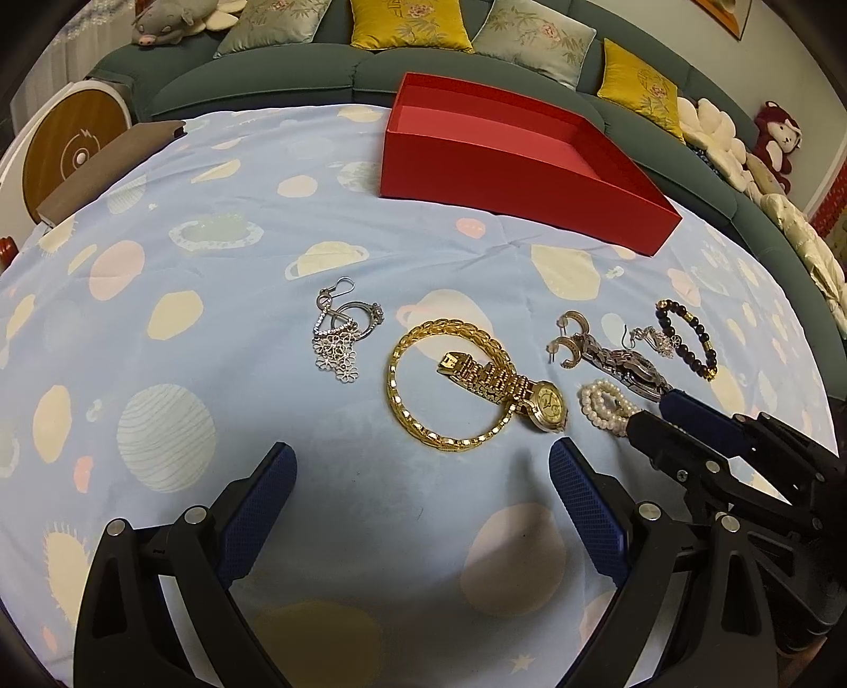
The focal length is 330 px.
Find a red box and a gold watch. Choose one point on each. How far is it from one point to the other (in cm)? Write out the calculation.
Red box: pixel (469, 144), depth ~ 16.6 cm
Gold watch: pixel (539, 400), depth ~ 13.4 cm
Gap in the image plane ~ 14.7 cm
Depth gap = 16.6 - 13.4 = 3.2 cm
Straight-line distance = sqrt(gap in the image plane**2 + depth gap**2) = sqrt(14.7**2 + 3.2**2) = 15.0 cm
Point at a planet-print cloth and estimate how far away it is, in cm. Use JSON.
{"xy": [157, 356], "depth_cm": 11.9}
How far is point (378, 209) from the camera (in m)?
0.194
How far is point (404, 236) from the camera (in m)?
0.184
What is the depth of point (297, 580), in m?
0.089
